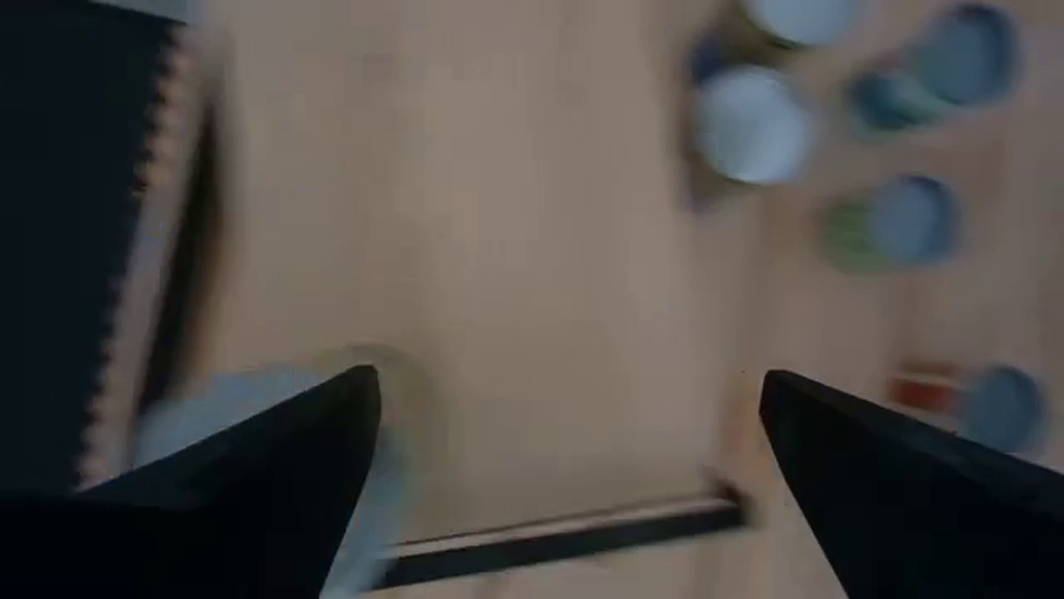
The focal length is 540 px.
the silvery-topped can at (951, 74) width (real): 5.0 cm.
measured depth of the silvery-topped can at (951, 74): 33.7 cm.
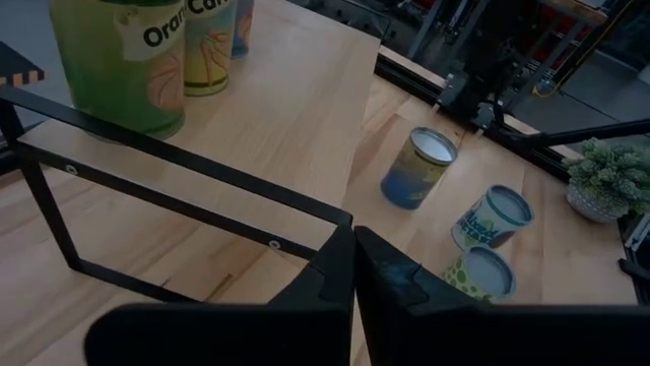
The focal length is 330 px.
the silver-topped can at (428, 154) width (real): 6.0 cm.
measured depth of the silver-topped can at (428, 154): 41.1 cm.
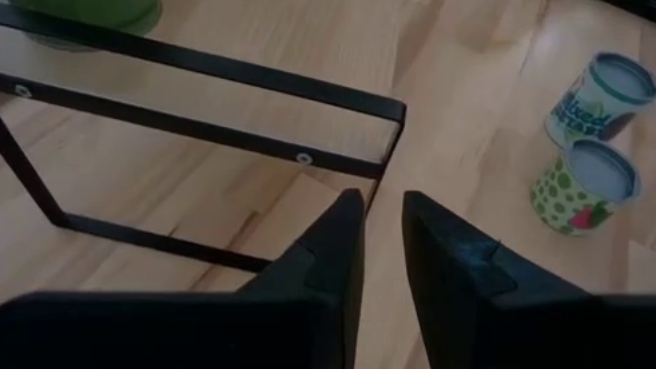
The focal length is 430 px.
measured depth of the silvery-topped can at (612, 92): 37.9 cm.
